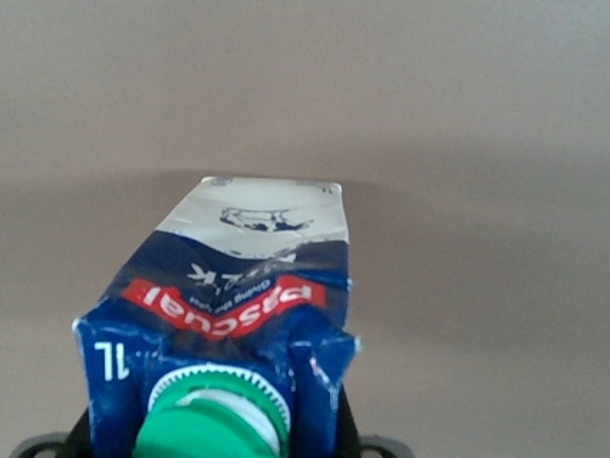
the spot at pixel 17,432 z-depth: 39.5 centimetres
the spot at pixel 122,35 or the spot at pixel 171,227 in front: The spot at pixel 171,227
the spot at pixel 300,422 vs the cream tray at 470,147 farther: No cream tray visible
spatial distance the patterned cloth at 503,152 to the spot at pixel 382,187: Not in the image
